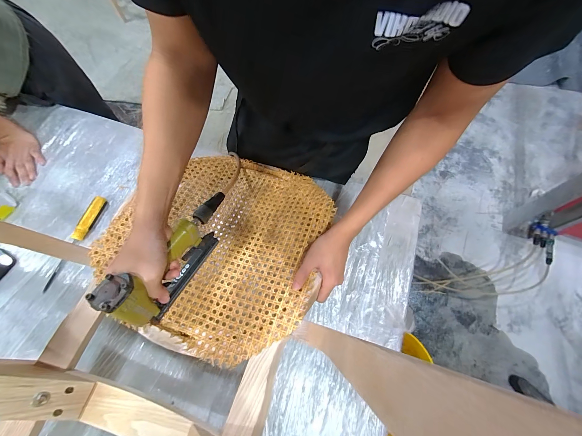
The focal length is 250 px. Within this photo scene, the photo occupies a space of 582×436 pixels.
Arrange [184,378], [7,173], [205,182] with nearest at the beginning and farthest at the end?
[184,378] → [205,182] → [7,173]

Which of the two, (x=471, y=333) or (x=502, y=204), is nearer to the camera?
(x=471, y=333)

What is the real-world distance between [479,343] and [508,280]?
381mm

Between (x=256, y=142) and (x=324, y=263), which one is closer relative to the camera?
(x=324, y=263)

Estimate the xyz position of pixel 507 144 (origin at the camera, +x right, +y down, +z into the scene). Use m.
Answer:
(1.416, -0.480, 1.621)

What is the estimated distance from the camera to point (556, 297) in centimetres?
121.3

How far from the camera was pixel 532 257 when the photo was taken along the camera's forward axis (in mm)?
1239

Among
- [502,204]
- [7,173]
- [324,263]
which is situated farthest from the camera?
[502,204]

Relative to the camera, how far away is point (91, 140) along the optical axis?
726 millimetres

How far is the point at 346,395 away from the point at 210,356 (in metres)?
0.254

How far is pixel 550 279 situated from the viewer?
1.216 meters

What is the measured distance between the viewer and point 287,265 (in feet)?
1.544

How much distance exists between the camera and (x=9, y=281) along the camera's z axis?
56.9 centimetres

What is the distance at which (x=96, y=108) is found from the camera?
2.876ft

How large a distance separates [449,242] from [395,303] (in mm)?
1053

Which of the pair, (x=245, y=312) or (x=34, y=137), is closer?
(x=245, y=312)

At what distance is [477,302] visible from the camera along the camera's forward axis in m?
1.248

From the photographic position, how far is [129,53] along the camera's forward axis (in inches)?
81.23

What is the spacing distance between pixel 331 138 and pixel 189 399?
1.804 feet

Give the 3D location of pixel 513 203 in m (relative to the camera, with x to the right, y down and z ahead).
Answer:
(1.272, -0.083, 1.418)

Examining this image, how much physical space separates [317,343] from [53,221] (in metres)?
0.720

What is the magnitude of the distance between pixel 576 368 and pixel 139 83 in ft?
10.464

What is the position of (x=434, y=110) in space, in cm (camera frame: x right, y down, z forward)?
(19.5, -14.6, 33.6)
